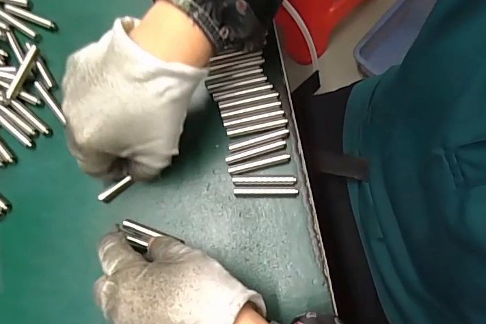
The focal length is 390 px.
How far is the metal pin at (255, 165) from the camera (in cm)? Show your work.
Edges: (227, 170), (291, 156)
Physical span ≈ 5.0 cm
Span in pixels = √((291 - 227)² + (170 - 156)²) = 66 px
Depth = focal length · physical span / span in pixels = 390 · 5.0 / 66 = 29.5 cm
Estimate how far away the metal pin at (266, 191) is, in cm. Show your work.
Edges: (233, 192), (298, 191)
Physical span ≈ 5.0 cm
Span in pixels = √((298 - 233)² + (192 - 191)²) = 65 px
Depth = focal length · physical span / span in pixels = 390 · 5.0 / 65 = 30.0 cm
